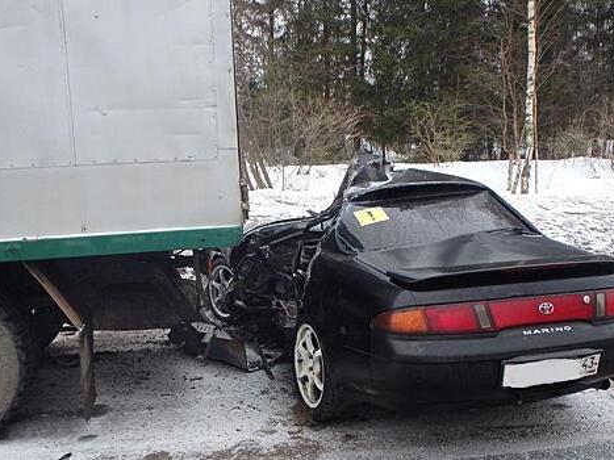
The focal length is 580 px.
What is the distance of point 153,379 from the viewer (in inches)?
175

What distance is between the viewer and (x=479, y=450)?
3338 millimetres

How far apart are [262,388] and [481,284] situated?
1.93 meters

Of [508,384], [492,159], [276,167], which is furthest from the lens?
[492,159]

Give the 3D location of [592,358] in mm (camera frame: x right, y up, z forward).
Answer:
(1443, -650, 3049)

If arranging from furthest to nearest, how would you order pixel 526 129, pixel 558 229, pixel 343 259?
pixel 526 129 > pixel 558 229 > pixel 343 259

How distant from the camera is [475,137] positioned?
24.1 m

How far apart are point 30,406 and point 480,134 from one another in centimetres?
2333

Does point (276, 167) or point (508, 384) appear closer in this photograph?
point (508, 384)

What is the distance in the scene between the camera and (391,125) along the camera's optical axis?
2633 centimetres

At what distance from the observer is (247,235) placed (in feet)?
19.2

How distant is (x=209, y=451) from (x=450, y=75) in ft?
85.2

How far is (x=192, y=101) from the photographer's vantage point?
3232 mm

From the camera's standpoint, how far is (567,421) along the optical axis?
3.70 meters

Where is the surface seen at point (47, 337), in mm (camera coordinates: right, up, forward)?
(-1984, -821, 4363)

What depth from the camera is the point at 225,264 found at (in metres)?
6.04

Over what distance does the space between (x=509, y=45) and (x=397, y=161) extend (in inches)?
367

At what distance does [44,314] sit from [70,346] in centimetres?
131

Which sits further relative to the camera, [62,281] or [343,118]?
[343,118]

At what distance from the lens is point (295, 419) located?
3.72 metres

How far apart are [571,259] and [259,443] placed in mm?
2025

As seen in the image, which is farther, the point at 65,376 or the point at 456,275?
the point at 65,376

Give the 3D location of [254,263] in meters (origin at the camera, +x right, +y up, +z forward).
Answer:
(-0.49, -0.31, 5.35)
